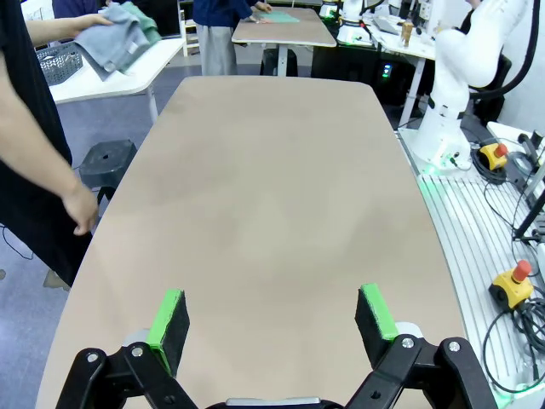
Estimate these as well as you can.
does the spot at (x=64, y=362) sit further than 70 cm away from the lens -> nope
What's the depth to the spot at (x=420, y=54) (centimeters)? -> About 150.3 cm.
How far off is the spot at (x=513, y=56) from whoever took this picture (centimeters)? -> Depth: 186.5 cm.
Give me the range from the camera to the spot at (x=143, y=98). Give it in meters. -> It's roughly 2.582 m from the lens.
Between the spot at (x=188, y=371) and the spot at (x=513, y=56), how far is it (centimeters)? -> Straight line: 312.7 cm.
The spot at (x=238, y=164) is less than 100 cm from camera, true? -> yep
